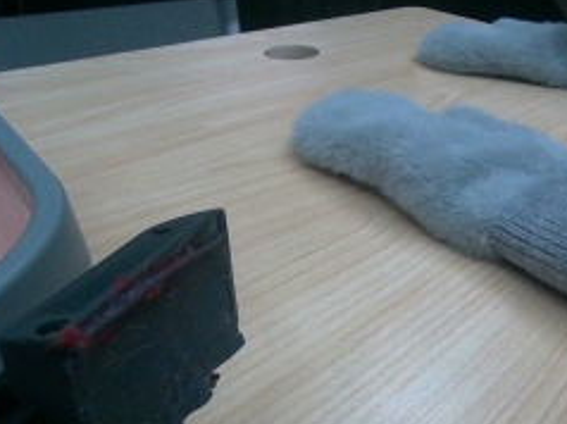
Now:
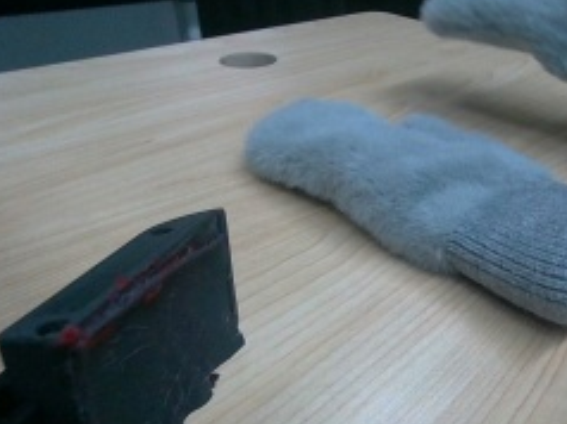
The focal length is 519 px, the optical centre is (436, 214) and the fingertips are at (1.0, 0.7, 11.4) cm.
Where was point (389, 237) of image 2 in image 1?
[433, 222]
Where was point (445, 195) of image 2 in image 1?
[490, 182]
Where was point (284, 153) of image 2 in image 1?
[332, 139]
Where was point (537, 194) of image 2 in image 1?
out of view
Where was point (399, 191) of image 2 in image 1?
[444, 177]
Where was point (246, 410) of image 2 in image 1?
[300, 379]
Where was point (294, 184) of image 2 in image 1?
[340, 170]
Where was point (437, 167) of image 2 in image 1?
[482, 155]
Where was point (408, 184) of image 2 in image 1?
[454, 170]
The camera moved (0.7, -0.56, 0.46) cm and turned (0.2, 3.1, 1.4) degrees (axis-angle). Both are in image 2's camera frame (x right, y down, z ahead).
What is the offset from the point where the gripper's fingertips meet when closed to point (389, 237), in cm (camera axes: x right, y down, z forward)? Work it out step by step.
Same point in image 1: (433, 222)
Lens distortion: small
Without the rotation = (433, 222) rotated by (-0.2, -3.1, -1.4) degrees = (405, 224)
Parallax in x = 405 - 389 = 16 px
Pixels from centre = 405 - 436 = -31 px
Depth = (focal length * move right - pixels from centre * move ahead) / parallax = (519 * 0.7 - (-31) * 0.46) / 16 = (363.3 - (-14.26)) / 16 = 377.56 / 16 = 23.6 cm
Right of the camera = (x - centre x) * depth / focal length = (389 - 436) * 23.6 / 519 = -2.1 cm
Down from the camera = (y - centre y) * depth / focal length = (237 - 214) * 23.6 / 519 = 1.0 cm
From the fingertips = (right, down, depth) - fingertips = (-2.1, 1.0, 23.6) - (1.0, 0.7, 11.4) = (-3.1, 0.3, 12.2) cm
Between the fingers? no
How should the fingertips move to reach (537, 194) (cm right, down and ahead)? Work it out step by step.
Same point in image 1: out of view, so can't triangulate
Estimated depth ≈ 22.1 cm
Right of the camera = (x - centre x) * depth / focal length = (537 - 436) * 22.1 / 519 = 4.3 cm
Down from the camera = (y - centre y) * depth / focal length = (194 - 214) * 22.1 / 519 = -0.9 cm
From the fingertips = (right, down, depth) - fingertips = (4.3, -0.9, 22.1) - (1.0, 0.7, 11.4) = (3.3, -1.6, 10.7) cm
Between the fingers? no
